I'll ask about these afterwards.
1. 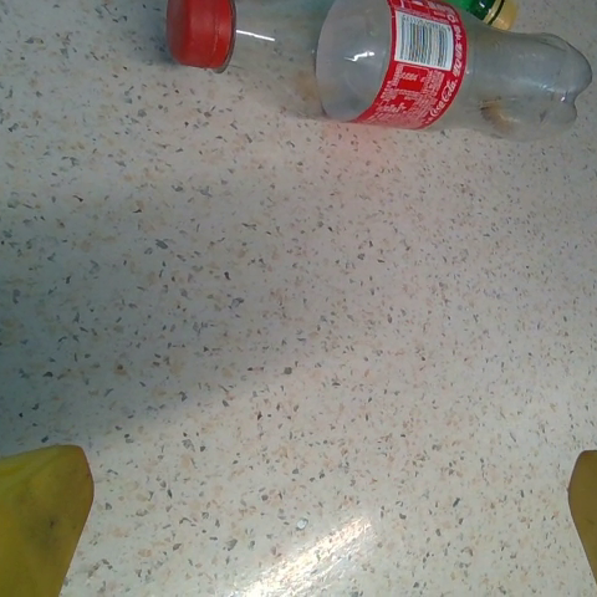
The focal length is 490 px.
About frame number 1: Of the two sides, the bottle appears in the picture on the right.
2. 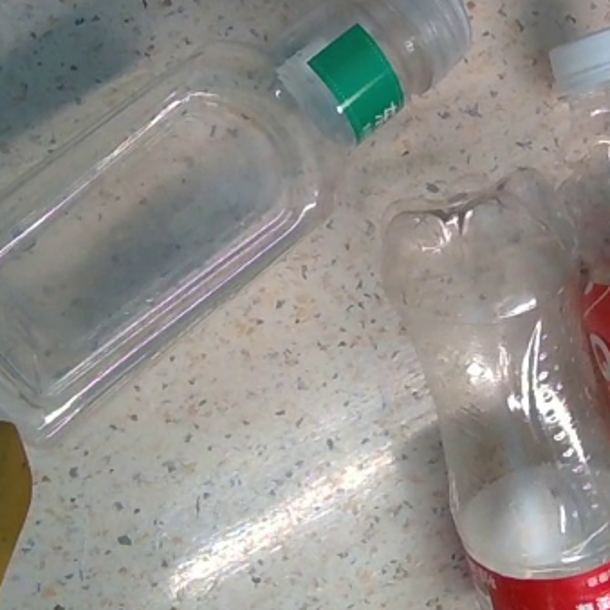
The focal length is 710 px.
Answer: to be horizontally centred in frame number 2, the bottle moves right.
